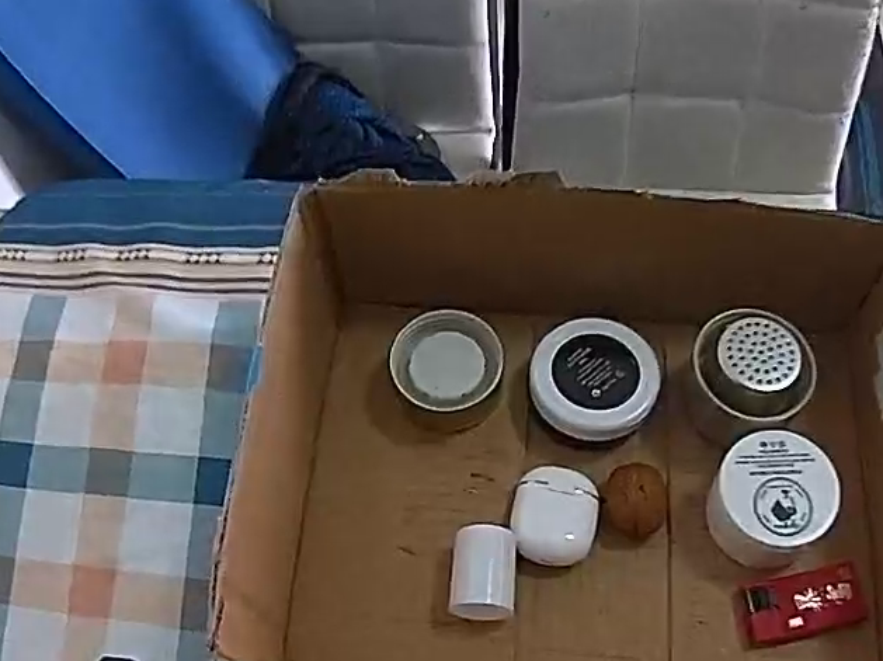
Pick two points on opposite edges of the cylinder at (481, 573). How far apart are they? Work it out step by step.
Actual span ≈ 4.9 cm
Opposite edges: (480, 622), (484, 524)
Apparent span = √((484 − 480)² + (622 − 524)²) = 98 px
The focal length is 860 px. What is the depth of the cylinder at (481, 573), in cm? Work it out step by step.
Distance = focal length × actual span ÷ apparent span = 860 × 4.9 ÷ 98 = 43.0 cm
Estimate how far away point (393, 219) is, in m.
0.46
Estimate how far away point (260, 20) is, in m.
0.88
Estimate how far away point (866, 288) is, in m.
0.48
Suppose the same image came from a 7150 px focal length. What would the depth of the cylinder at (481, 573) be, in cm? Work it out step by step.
Distance = focal length × actual span ÷ apparent span = 7150 × 4.9 ÷ 98 = 357.5 cm
